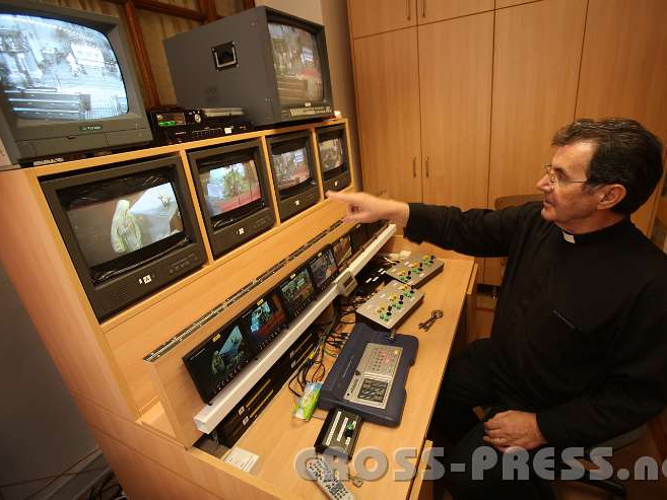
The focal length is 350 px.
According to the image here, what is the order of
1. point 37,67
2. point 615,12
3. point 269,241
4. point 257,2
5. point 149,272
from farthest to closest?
point 257,2 > point 615,12 > point 269,241 > point 149,272 > point 37,67

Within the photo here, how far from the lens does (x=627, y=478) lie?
1527 millimetres

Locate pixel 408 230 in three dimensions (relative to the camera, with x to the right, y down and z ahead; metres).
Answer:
(0.33, -0.08, 1.50)

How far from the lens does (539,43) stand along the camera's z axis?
2205mm

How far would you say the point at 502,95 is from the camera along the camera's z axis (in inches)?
94.2

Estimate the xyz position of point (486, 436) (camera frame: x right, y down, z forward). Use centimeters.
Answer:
(54, 65, 120)

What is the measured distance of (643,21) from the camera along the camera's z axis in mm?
1961

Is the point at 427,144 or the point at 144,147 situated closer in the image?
the point at 144,147

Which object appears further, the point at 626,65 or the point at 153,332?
the point at 626,65

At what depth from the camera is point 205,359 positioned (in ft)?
3.14

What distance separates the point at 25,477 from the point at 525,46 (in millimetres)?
3560

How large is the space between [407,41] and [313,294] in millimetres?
2124

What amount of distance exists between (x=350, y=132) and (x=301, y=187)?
5.50ft

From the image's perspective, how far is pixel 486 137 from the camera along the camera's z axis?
252 centimetres

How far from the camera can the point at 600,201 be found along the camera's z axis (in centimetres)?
101

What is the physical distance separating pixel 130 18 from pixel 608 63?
270 centimetres

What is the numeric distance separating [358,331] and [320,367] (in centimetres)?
22

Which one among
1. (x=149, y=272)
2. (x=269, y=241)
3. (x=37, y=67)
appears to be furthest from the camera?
(x=269, y=241)

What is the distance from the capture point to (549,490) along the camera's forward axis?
1229 millimetres

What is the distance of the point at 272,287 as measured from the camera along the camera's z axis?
124 cm

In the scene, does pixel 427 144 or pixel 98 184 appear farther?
pixel 427 144

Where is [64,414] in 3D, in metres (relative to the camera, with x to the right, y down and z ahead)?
(-1.25, 0.77, 1.65)

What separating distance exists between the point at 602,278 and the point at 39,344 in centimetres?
217
